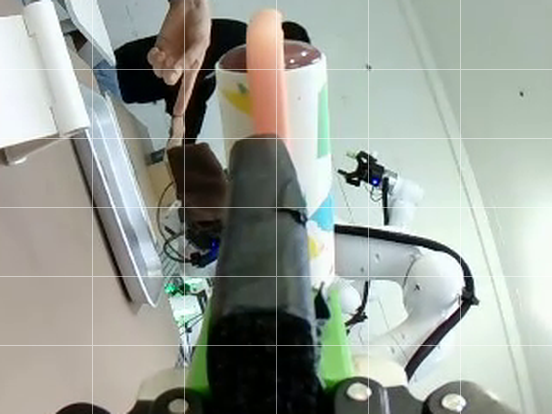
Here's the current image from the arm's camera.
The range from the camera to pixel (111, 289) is 76.5 centimeters.
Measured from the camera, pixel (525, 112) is 315.9 centimeters away.
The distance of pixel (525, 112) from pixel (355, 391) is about 338.4 centimeters.
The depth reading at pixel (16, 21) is 43.4 centimeters.
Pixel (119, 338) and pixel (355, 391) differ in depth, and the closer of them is pixel (355, 391).
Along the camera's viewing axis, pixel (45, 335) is 47.1 centimeters out.
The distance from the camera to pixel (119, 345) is 71.2 centimeters.
